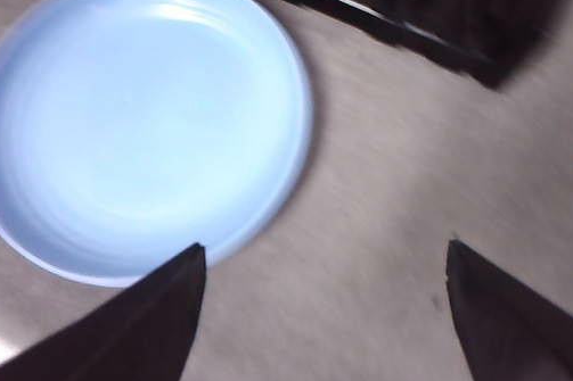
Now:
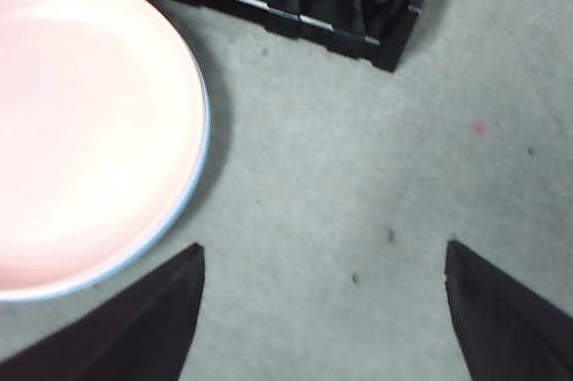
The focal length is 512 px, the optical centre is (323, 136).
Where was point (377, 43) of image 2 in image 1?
[486, 60]
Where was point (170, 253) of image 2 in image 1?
[253, 251]
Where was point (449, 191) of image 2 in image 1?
[546, 225]
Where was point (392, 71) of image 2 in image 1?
[497, 89]
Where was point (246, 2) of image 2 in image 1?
[354, 7]
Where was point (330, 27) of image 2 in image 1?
[438, 39]
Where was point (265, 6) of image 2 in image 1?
[373, 11]
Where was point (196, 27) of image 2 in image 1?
[298, 26]
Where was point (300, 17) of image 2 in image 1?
[406, 26]
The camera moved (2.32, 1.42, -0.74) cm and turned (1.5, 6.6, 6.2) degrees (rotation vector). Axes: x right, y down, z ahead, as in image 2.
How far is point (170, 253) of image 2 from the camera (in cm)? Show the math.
Same point in image 1: (253, 251)
Lens distortion: small
With the camera's turn undone = (253, 251) rotated by (-1.5, -6.6, -6.2) degrees = (205, 278)
Disparity in x = 205 - 170 = 35 px
Pixels from centre = 205 - 323 = -118 px
Depth = (focal length × move right - pixels from centre × move ahead) / disparity = (512 × 2.32 - (-118) × (-0.74)) / 35 = (1187.84 - 87.32) / 35 = 1100.52 / 35 = 31.4 cm
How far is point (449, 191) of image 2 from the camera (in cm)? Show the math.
Same point in image 1: (546, 225)
Lens distortion: small
With the camera's turn undone = (546, 225) rotated by (-1.5, -6.6, -6.2) degrees = (488, 214)
Disparity in x = 488 - 449 = 39 px
Pixels from centre = 488 - 323 = 165 px
Depth = (focal length × move right - pixels from centre × move ahead) / disparity = (512 × 2.32 - 165 × (-0.74)) / 39 = (1187.84 - (-122.1)) / 39 = 1309.94 / 39 = 33.6 cm
